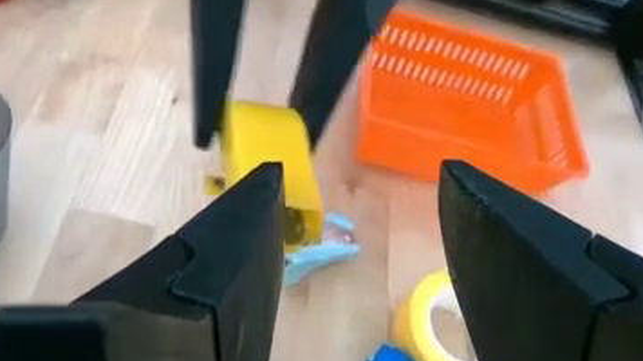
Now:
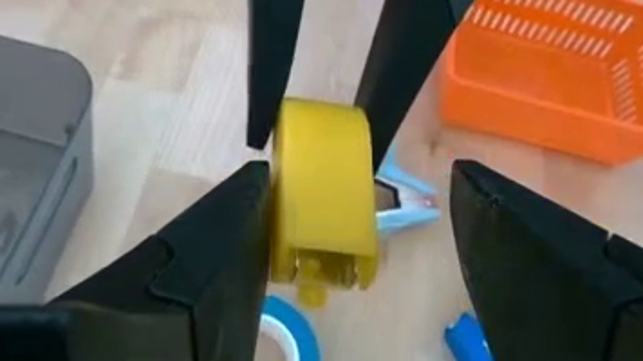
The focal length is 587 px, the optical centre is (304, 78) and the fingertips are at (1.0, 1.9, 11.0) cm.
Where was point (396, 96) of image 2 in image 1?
[323, 98]
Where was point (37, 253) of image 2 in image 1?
out of view
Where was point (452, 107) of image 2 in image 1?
[369, 146]
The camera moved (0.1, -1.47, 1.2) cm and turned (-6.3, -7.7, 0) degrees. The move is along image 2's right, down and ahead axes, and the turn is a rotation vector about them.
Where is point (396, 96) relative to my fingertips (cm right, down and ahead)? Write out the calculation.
In image 1: (323, 98)
Lens distortion: small
Without the rotation = (323, 98) rotated by (6.3, 7.7, 0) degrees = (403, 33)
Shift in y = 33 − 96 = -63 px
Pixels from centre = 33 − 78 = -45 px
Depth = (focal length × move down − pixels from centre × move ahead) ÷ shift = (587 × (-1.47) − (-45) × 1.2) ÷ (-63) = (-862.89 − (-54)) ÷ (-63) = -808.89 ÷ (-63) = 12.8 cm
Right of the camera = (x − centre x) × depth ÷ focal length = (396 − 304) × 12.8 ÷ 587 = 2.0 cm
Down from the camera = (y − centre y) × depth ÷ focal length = (96 − 78) × 12.8 ÷ 587 = 0.4 cm
From the fingertips = (right, down, depth) − fingertips = (2.0, 0.4, 12.8) − (1.0, 1.9, 11.0) = (1.0, -1.5, 1.8) cm
Between the fingers? no
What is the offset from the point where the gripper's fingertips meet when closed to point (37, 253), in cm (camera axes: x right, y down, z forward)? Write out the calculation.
In image 1: out of view, so can't triangulate
Estimated depth ≈ 25.1 cm
Right of the camera ≈ -11.6 cm
Down from the camera ≈ 7.6 cm
From the fingertips = (right, down, depth) − fingertips = (-11.6, 7.6, 25.1) − (1.0, 1.9, 11.0) = (-12.6, 5.7, 14.1) cm
Between the fingers? no
